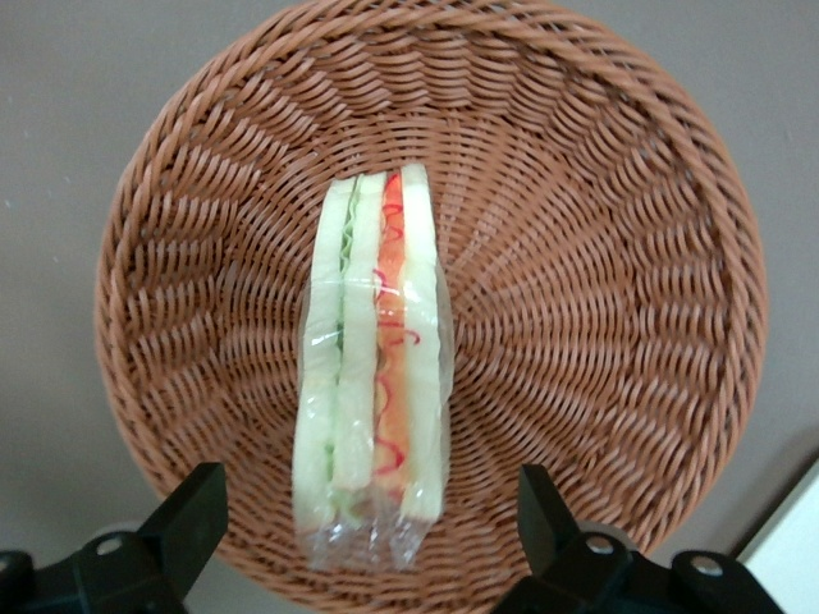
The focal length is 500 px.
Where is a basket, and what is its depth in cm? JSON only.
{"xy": [614, 294], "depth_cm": 25.0}
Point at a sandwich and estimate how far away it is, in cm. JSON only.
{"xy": [371, 371], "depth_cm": 16.8}
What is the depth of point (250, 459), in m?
0.27
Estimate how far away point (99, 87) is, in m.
0.25
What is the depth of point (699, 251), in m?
0.21
